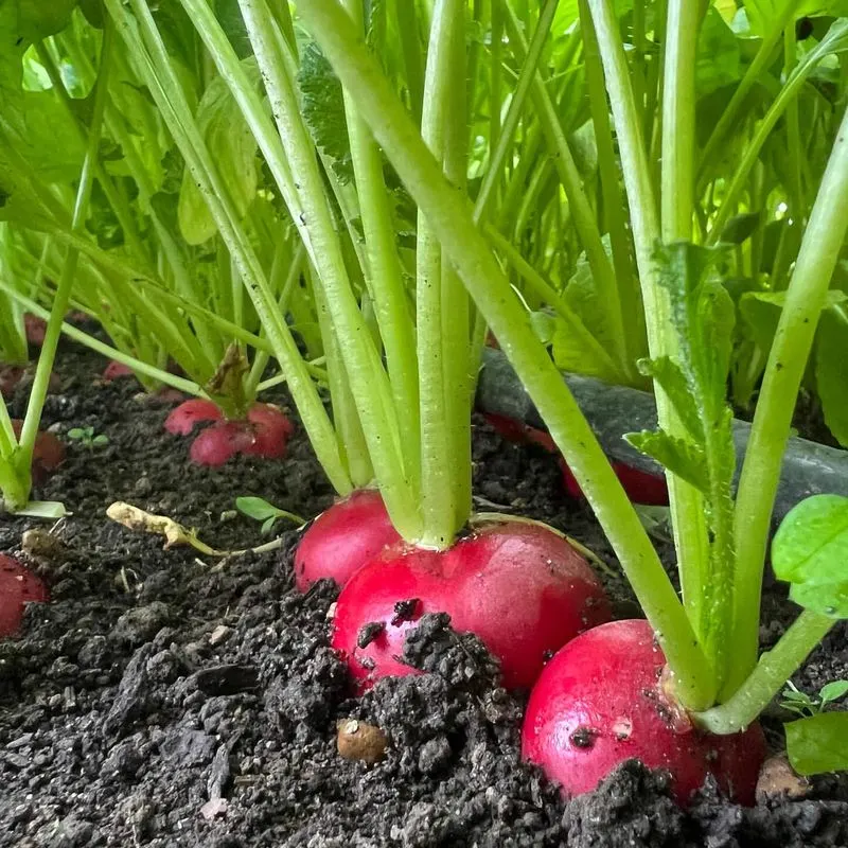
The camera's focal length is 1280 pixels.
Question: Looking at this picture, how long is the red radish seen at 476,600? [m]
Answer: Approx. 0.038 m

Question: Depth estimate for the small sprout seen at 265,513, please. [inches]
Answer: Approx. 9.3 in

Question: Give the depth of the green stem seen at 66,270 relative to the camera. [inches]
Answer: Approx. 10.1 in

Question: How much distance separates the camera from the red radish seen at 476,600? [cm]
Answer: Approx. 18.1 cm

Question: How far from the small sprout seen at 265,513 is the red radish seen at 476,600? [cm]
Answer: Approx. 6.6 cm

